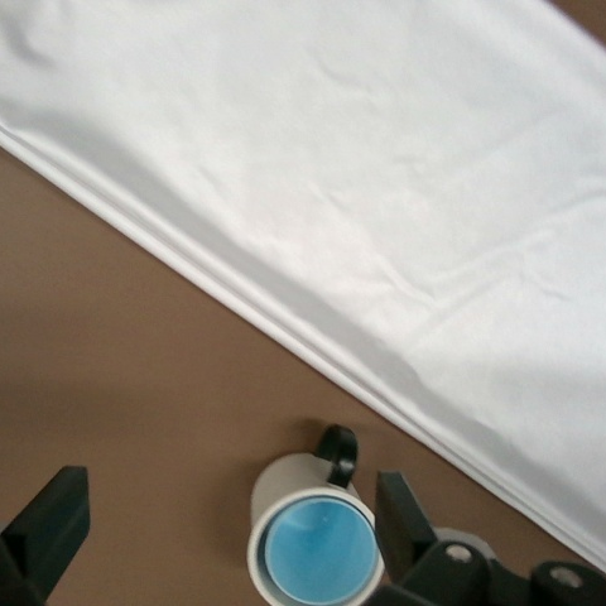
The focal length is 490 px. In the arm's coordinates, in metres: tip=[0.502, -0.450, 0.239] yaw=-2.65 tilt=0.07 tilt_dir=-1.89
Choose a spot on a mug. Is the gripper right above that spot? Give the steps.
Mug: pixel (292, 482)
Going straight down, the gripper lands at: (238, 370)
Offset right in the picture ≈ 0.037 m
Offset up in the picture ≈ -0.071 m
Picture right, in the arm's axes = (cos(yaw), sin(yaw)) = (cos(-2.65), sin(-2.65)) = (-0.882, -0.472)
Picture up, in the arm's axes = (-sin(yaw), cos(yaw)) = (0.472, -0.882)
Move = offset right × picture right + offset up × picture up = 0.037 × (-0.882, -0.472) + (-0.071) × (0.472, -0.882) = (-0.066, 0.045) m
New position = tip + move = (0.502, -0.450) + (-0.066, 0.045) = (0.436, -0.405) m
Length of the move = √((-0.066)² + 0.045²) = 0.080 m
Lined up (within 0.02 m)? 0.080 ≥ 0.02, so no
